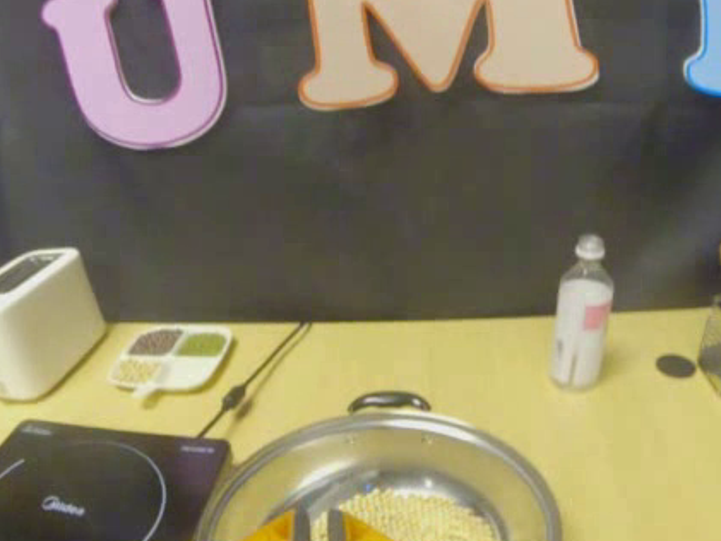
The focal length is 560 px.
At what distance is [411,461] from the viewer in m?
0.481

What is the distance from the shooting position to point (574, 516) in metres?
0.436

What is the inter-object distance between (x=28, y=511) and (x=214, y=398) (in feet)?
0.991

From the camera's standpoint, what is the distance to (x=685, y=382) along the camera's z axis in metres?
0.602

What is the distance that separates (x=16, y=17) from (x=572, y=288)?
2.723ft

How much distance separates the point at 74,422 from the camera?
24.00 inches

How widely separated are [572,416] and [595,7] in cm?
56.7

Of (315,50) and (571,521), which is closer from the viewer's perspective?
(571,521)

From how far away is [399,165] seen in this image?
70.8 cm

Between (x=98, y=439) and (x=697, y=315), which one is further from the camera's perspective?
(x=697, y=315)

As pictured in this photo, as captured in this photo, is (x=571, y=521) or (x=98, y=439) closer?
(x=571, y=521)

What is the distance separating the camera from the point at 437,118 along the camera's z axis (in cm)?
67.4

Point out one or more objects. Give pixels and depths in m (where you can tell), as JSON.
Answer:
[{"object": "black induction cooktop", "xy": [55, 536], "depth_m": 0.366}, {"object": "cable", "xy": [261, 374]}, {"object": "dark loop handle", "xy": [389, 401]}, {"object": "pot", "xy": [381, 502], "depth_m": 0.472}, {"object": "white toaster", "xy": [24, 322], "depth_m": 0.621}, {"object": "clear bottle", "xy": [581, 314]}]

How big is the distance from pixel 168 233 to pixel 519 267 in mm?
514

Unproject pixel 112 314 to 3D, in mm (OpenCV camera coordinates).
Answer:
(-414, 81, 851)

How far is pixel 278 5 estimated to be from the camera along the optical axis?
613 mm

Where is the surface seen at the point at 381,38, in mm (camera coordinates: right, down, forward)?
(31, -326, 628)

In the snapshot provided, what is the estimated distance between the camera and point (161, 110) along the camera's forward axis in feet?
2.249
